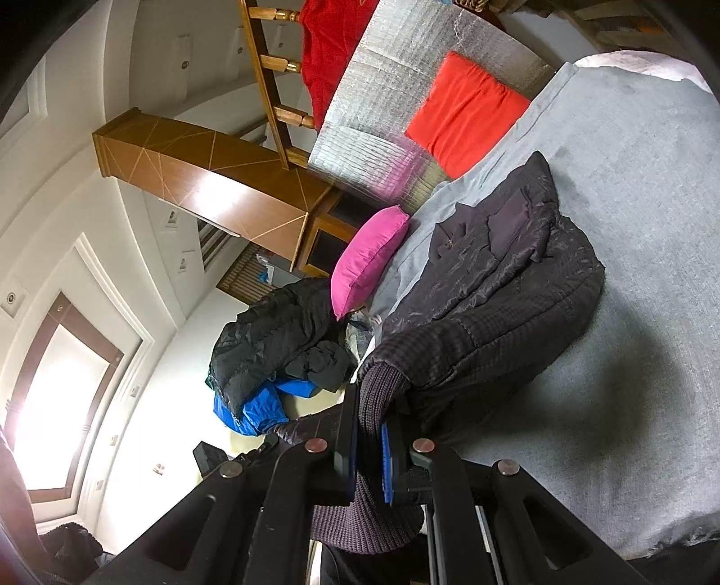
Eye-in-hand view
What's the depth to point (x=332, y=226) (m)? 1.168
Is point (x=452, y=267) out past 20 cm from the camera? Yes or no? Yes
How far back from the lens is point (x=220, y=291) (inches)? 159.7
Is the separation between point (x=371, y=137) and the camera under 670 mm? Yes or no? No
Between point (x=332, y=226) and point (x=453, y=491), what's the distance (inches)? 47.3
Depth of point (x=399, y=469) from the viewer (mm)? 76
